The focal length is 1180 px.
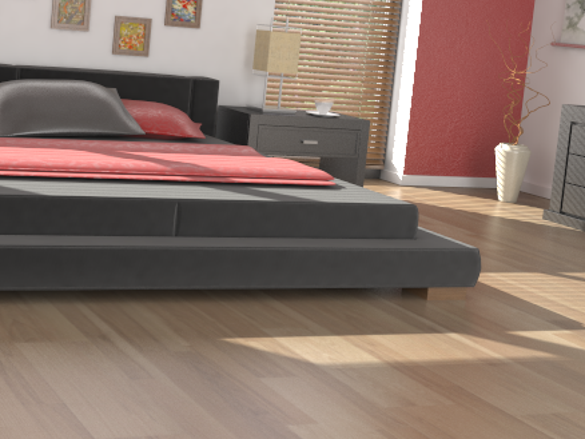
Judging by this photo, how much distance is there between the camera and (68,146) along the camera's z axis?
462 centimetres

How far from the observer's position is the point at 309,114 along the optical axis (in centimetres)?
631

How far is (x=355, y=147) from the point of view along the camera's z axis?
628 centimetres

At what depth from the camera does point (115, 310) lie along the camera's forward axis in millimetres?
3579

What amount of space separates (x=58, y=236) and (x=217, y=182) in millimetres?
822

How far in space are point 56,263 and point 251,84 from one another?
307cm

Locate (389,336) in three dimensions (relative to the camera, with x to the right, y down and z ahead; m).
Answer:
(0.29, 0.35, 3.65)

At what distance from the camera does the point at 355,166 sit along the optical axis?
20.7 feet

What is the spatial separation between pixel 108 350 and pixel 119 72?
9.63 feet

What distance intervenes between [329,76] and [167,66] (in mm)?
1172

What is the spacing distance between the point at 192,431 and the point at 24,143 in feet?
7.22

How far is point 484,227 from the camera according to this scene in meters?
5.88

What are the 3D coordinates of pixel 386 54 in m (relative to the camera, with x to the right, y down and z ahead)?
(0.56, -0.98, 7.08)

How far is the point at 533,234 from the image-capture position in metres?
5.84

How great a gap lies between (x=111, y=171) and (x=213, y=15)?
2362mm

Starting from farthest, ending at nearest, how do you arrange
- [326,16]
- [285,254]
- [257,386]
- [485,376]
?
[326,16] > [285,254] > [485,376] > [257,386]

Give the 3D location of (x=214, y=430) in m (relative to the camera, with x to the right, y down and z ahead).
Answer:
(-0.18, 0.47, 2.68)

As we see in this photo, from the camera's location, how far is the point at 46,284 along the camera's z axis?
11.5ft

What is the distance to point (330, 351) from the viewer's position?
3417 millimetres

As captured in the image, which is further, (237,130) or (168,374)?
(237,130)

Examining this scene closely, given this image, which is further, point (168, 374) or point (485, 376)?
point (485, 376)

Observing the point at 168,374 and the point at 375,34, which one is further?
the point at 375,34

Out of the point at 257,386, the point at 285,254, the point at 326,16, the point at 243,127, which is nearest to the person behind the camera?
the point at 257,386
